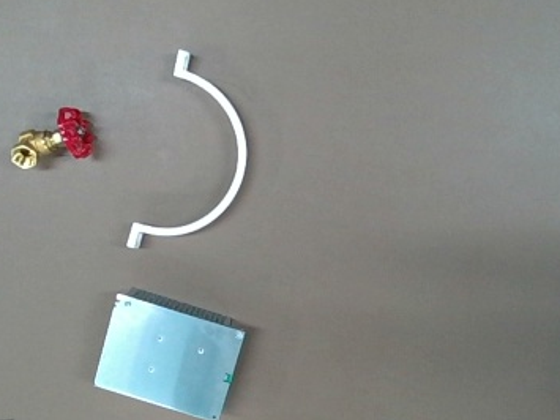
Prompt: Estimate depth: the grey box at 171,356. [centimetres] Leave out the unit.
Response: 59.0

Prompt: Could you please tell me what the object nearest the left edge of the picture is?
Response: It is a brass valve with a red handwheel.

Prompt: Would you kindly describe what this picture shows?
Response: Three objects, a brass valve with a red handle, a curved white strip with a small block at each end, and a flat silvery metal box, lie on a plain brownish-grey surface.

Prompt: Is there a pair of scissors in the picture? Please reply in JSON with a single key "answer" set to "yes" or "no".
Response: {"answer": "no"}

